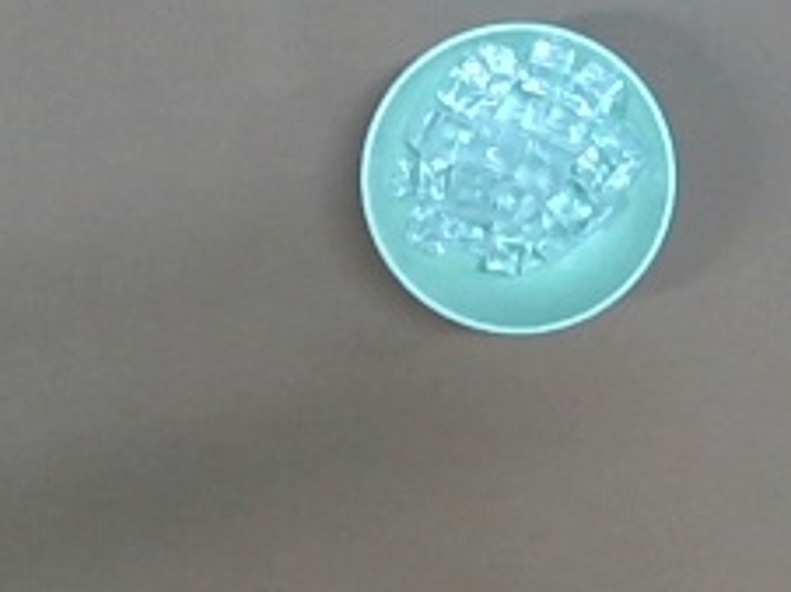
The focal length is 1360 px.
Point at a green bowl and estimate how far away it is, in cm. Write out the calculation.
Position in the image: (530, 306)
Endpoints: (449, 318), (588, 39)
Size in pixels = √((588 - 449)² + (318 - 39)²) = 312 px
Real size ≈ 13.6 cm
Distance = focal length × real size / size in pixels = 1360 × 13.6 / 312 = 59.3 cm
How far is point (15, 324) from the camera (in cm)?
63.3
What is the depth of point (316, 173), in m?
0.63
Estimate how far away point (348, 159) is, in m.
0.63
